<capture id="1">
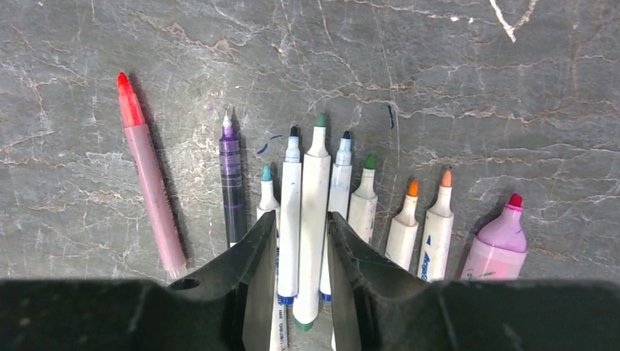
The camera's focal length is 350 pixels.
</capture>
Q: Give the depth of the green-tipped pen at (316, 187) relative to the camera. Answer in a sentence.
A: The camera is 16.9 centimetres from the green-tipped pen at (316, 187).
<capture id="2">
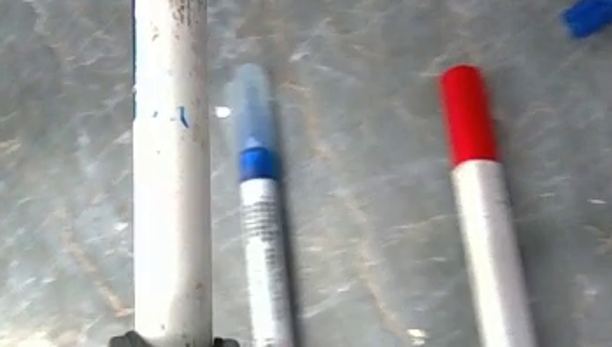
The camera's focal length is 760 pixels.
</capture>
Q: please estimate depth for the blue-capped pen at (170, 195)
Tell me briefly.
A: Around 14.0 centimetres.
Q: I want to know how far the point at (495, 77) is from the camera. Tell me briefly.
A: Looks like 24.3 centimetres.
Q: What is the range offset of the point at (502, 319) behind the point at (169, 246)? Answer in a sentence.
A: I'd say 7.7 centimetres.
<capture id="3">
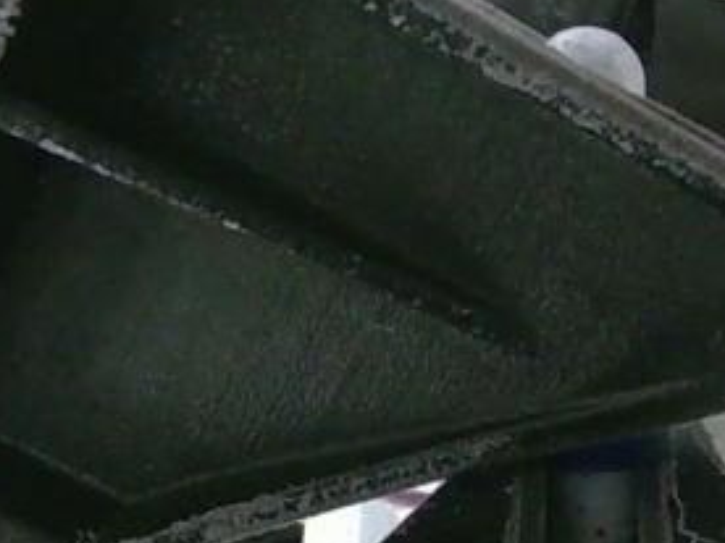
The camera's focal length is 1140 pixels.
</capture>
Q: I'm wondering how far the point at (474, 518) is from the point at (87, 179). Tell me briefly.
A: Close to 4.2 centimetres.
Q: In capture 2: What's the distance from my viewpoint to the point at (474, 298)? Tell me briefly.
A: 22.8 centimetres from the camera.
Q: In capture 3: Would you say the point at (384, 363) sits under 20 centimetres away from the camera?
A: yes
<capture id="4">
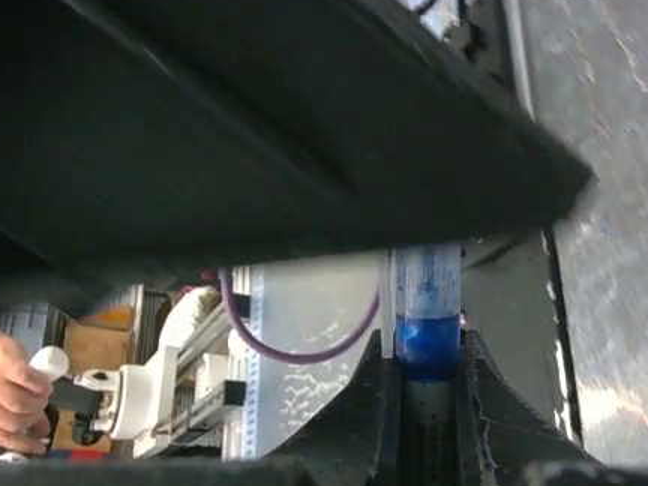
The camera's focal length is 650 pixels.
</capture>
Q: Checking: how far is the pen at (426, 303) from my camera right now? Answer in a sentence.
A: It's 11.0 centimetres away.
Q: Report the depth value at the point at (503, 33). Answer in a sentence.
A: That's 42.6 centimetres.
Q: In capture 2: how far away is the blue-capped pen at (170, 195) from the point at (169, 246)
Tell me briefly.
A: Around 1.0 centimetres, point to point.
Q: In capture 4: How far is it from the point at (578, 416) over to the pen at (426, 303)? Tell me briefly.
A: About 23.9 centimetres apart.
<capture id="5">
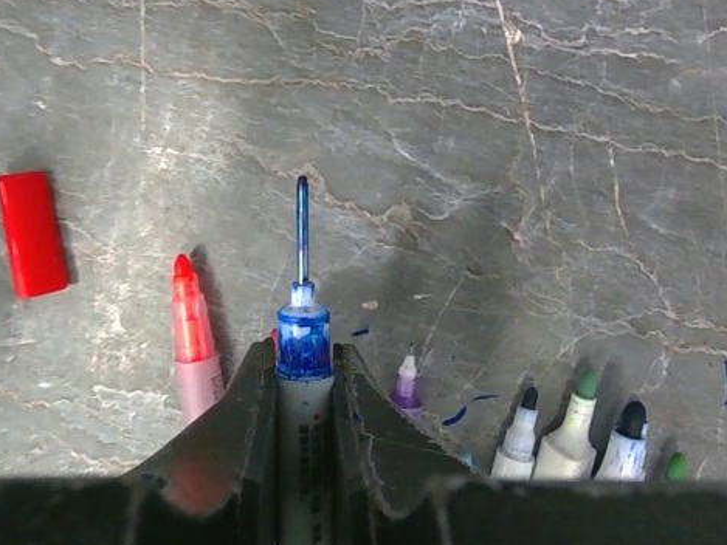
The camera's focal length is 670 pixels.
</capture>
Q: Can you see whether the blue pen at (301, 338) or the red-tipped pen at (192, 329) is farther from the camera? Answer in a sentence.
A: That's the red-tipped pen.
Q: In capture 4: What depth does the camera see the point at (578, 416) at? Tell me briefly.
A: 30.8 centimetres.
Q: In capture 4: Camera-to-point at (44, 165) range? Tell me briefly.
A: 9.1 centimetres.
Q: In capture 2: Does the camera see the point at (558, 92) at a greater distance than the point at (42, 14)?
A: no
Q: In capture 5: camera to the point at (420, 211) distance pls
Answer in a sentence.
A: It's roughly 15.8 centimetres from the lens.
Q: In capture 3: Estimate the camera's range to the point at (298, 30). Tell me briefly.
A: 9.3 centimetres.
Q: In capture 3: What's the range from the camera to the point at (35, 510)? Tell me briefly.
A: Roughly 10.8 centimetres from the viewpoint.
